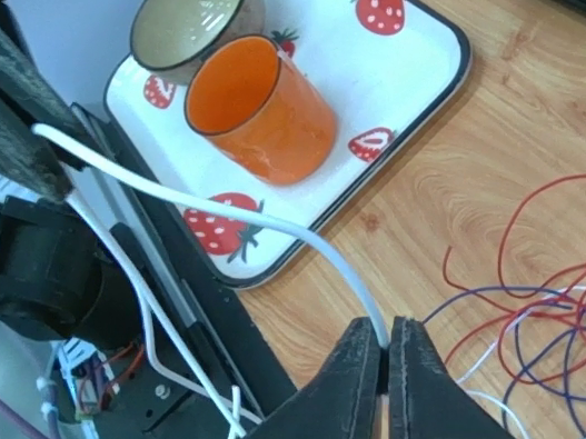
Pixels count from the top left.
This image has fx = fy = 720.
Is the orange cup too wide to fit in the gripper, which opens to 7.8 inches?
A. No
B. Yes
A. No
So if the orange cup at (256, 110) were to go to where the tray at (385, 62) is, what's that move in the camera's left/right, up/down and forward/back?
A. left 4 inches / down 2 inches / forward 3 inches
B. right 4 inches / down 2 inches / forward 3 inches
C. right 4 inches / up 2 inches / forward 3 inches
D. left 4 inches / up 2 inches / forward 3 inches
C. right 4 inches / up 2 inches / forward 3 inches
